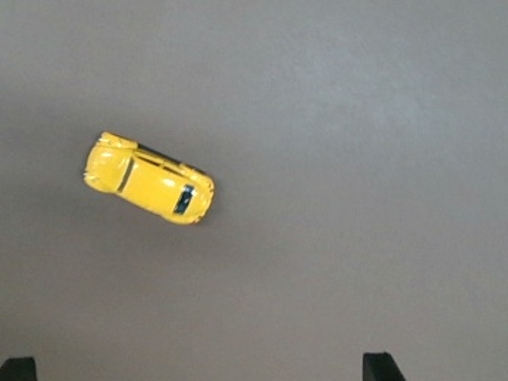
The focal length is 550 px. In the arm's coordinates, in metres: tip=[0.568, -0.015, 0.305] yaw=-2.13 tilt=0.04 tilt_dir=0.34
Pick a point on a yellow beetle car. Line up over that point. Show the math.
Yellow beetle car: pixel (154, 181)
Going straight down, the gripper lands at: (234, 197)
Offset right in the picture ≈ -0.063 m
Offset up in the picture ≈ 0.020 m
Picture right, in the arm's axes = (cos(yaw), sin(yaw)) = (cos(-2.13), sin(-2.13)) = (-0.531, -0.848)
Picture up, in the arm's axes = (-sin(yaw), cos(yaw)) = (0.848, -0.531)
Move = offset right * picture right + offset up * picture up = -0.063 * (-0.531, -0.848) + 0.020 * (0.848, -0.531) = (0.050, 0.043) m
Goal = tip + move = (0.568, -0.015) + (0.050, 0.043) = (0.618, 0.028) m
Distance to move = sqrt(0.050^2 + 0.043^2) = 0.066 m
Lined up already (within 0.02 m)? 0.066 >= 0.02, so no
